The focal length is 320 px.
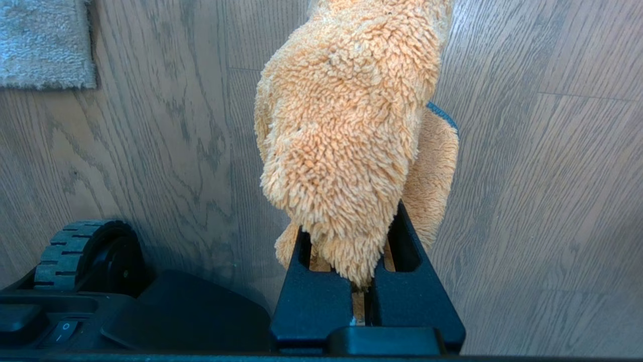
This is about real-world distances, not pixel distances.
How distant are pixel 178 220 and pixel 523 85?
0.511 metres

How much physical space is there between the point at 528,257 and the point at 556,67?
0.291 m

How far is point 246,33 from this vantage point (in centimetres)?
37.4

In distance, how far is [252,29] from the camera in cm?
37.2

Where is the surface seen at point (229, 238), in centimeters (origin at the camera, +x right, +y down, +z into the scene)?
(-14.8, 8.5, 50.8)

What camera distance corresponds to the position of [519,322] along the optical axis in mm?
571

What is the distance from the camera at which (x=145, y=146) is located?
442mm

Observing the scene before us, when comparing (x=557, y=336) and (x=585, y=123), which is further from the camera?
(x=557, y=336)

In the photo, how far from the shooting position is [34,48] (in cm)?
38.3

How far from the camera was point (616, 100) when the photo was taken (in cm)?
39.6

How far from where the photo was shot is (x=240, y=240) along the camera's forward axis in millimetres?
508

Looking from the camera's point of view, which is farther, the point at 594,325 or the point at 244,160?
the point at 594,325

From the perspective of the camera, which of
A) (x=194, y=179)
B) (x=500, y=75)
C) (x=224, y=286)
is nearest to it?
(x=500, y=75)

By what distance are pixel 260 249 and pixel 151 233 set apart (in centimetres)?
17.3

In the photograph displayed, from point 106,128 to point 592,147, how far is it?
654mm

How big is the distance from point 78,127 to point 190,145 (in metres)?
0.151

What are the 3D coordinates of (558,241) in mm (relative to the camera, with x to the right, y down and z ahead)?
(363, 87, 493)

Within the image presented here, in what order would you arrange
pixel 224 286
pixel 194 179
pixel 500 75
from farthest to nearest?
pixel 224 286 → pixel 194 179 → pixel 500 75

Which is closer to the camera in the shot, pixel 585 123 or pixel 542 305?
pixel 585 123

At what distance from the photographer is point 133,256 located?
49.8 cm

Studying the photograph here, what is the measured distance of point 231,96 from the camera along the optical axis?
0.408m

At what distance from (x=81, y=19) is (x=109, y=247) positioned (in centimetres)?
29.0

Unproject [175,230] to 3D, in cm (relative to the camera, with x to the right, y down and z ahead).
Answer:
(-23.2, 7.2, 50.4)
